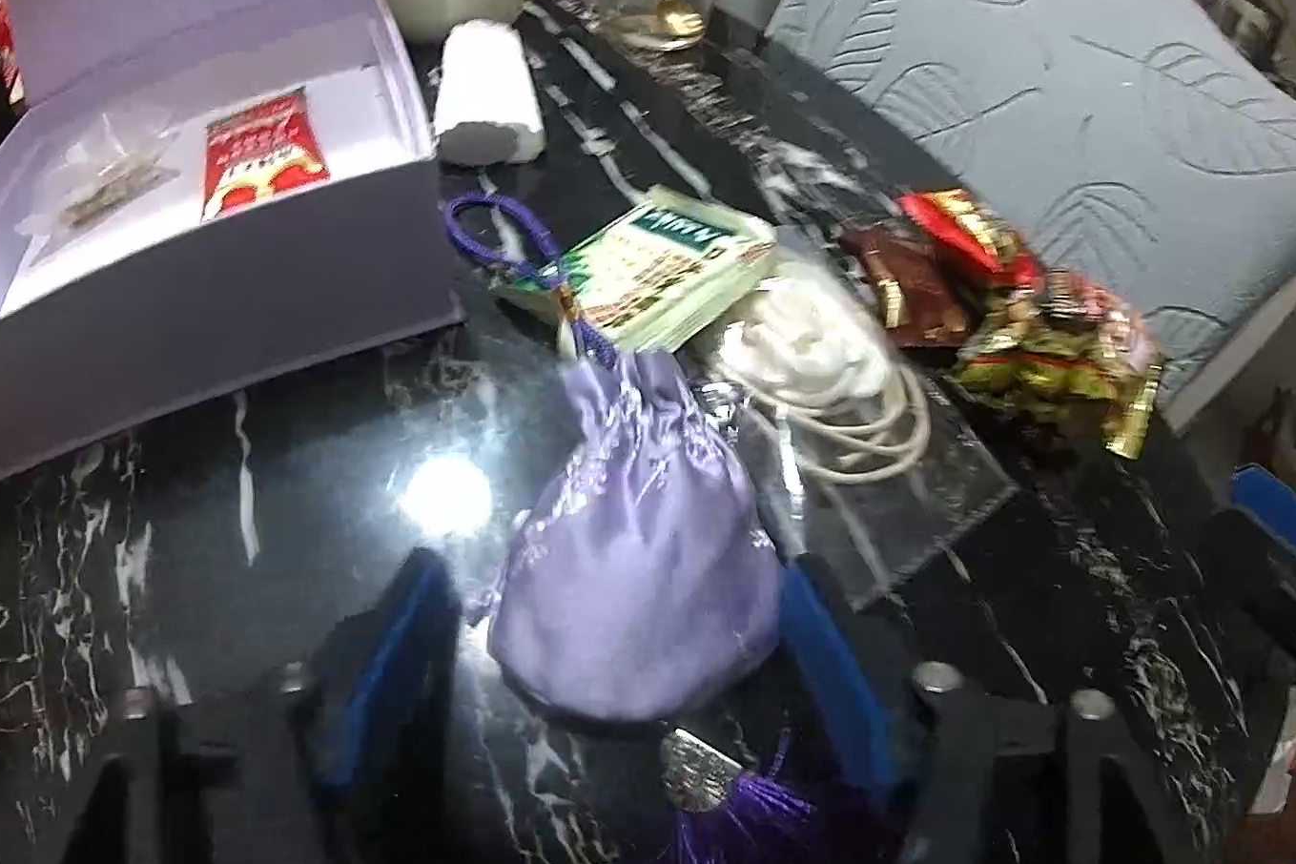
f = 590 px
Input: If the green packet at (671, 261) and the lilac pouch swapped places, would the green packet at (671, 261) look smaller to the camera afterward? Return JSON.
Output: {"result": "no"}
Input: Moving the lilac pouch and the green packet at (671, 261) only sideways so that one eclipses the other as seen from the camera, which gets eclipsed, the lilac pouch or the green packet at (671, 261)? Return JSON.
Output: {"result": "the green packet"}
